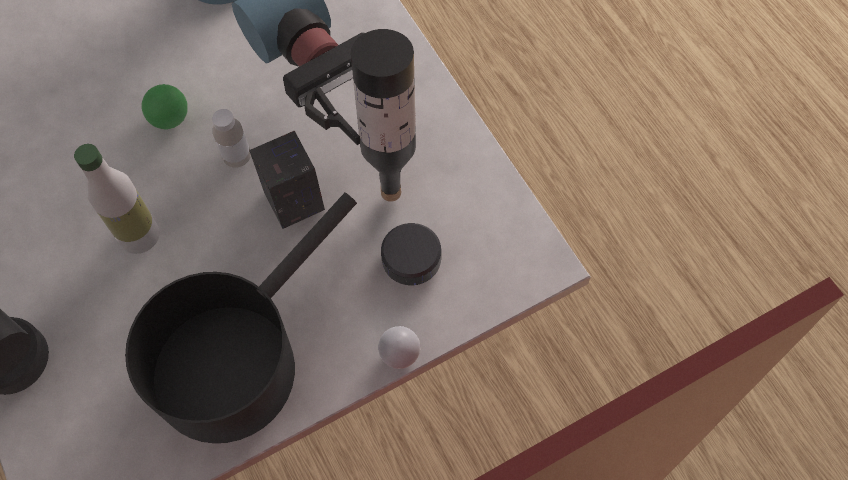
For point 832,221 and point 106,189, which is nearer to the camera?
point 106,189

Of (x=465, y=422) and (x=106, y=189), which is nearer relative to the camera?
(x=106, y=189)

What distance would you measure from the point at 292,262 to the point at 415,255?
186 millimetres

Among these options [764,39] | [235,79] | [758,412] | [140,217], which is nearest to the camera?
[140,217]

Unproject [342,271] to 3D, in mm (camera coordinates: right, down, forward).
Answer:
(-116, 45, 1381)

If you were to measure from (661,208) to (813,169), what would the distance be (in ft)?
1.179

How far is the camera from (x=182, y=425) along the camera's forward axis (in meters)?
1.198

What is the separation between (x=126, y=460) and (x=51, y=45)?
0.702 meters

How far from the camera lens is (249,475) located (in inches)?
74.32

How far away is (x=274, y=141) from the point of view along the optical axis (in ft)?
4.372

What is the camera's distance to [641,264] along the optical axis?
81.30 inches

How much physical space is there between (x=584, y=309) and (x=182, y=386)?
0.975 meters

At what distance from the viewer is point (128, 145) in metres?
1.478

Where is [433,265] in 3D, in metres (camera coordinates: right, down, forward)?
(0.013, 0.035, 1.346)

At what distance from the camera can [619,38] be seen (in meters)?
2.320

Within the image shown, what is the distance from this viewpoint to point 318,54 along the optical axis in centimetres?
133.4

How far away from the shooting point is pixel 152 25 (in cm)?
157.6
